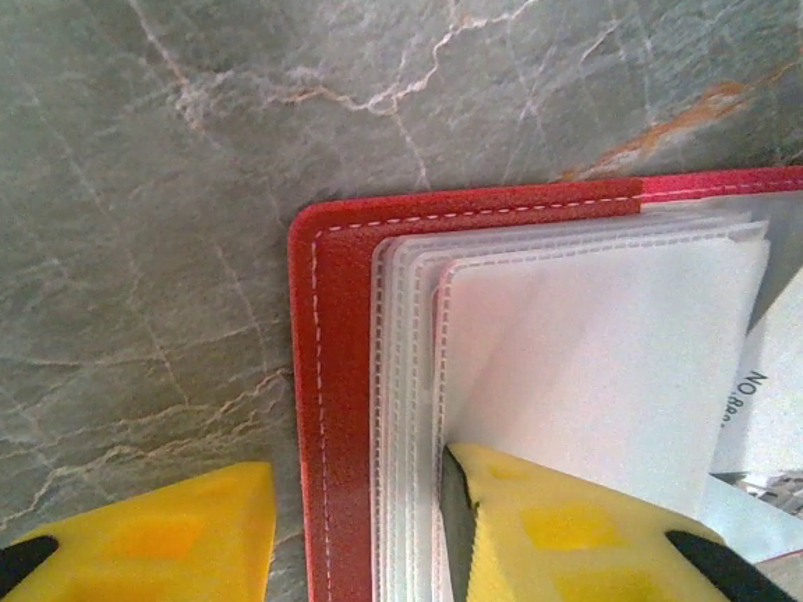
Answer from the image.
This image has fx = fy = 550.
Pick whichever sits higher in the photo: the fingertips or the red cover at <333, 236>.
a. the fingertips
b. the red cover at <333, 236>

b

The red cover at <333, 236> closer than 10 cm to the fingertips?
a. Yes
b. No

a

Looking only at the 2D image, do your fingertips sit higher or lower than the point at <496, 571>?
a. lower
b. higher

b

